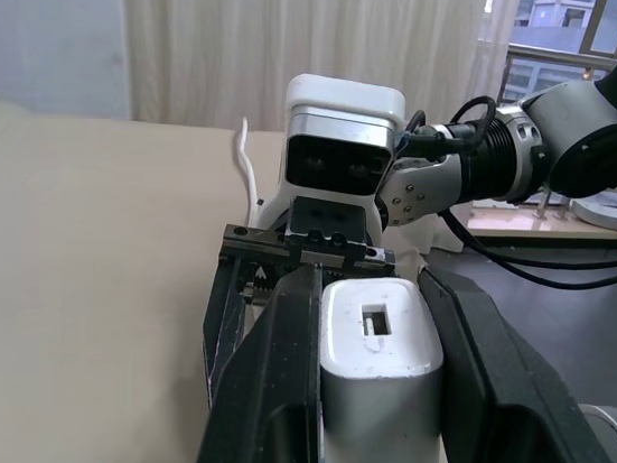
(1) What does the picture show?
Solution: A black gripper holds a white object with a rectangular port, with another robot arm behind it beside a beige surface.
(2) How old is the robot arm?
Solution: Can't tell from the photo.
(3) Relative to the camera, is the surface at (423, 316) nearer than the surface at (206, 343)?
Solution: yes
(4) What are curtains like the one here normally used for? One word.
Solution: Shading
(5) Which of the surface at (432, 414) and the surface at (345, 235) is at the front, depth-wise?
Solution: the surface at (432, 414)
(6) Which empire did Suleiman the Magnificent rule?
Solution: He ruled the Ottoman Empire.
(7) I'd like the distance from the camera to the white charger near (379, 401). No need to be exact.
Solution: 7 centimetres
